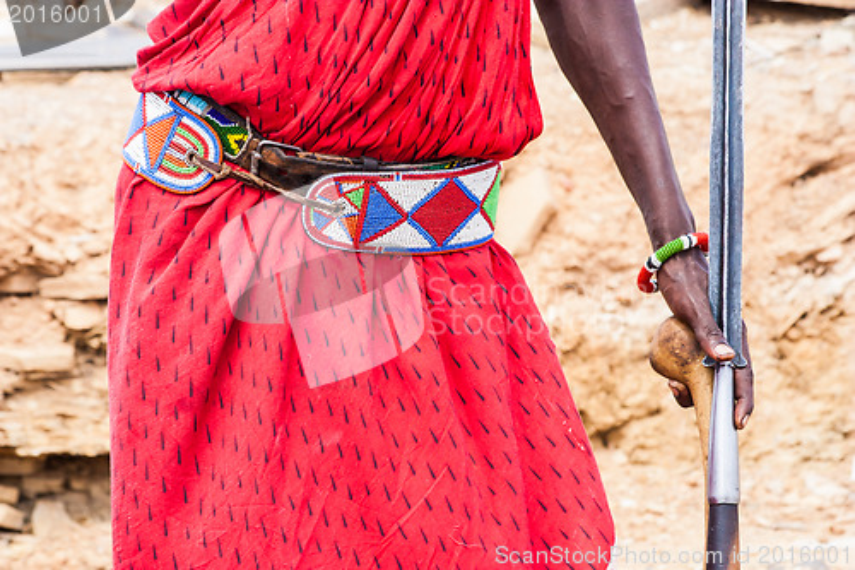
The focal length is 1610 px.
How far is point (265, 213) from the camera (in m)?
1.453
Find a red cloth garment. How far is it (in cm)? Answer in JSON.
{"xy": [342, 439], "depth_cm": 140.8}
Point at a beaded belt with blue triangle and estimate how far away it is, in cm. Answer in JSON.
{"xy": [322, 180], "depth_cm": 144.0}
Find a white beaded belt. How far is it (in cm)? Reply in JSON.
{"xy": [406, 209], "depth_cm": 146.5}
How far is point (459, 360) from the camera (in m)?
1.471
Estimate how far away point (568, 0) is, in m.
1.570
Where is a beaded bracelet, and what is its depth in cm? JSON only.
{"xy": [666, 255], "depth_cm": 151.5}
